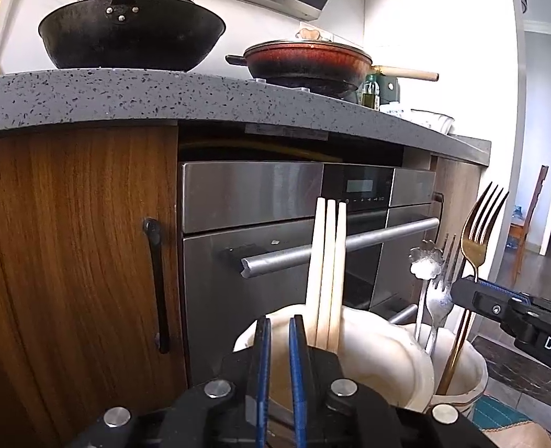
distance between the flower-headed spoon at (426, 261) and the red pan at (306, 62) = 0.57 m
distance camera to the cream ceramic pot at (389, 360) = 0.13 m
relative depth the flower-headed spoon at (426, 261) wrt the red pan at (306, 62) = -0.42 m
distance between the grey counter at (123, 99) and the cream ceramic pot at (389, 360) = 0.25 m
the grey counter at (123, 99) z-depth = 0.22 m
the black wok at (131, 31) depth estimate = 0.38 m
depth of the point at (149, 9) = 0.36 m
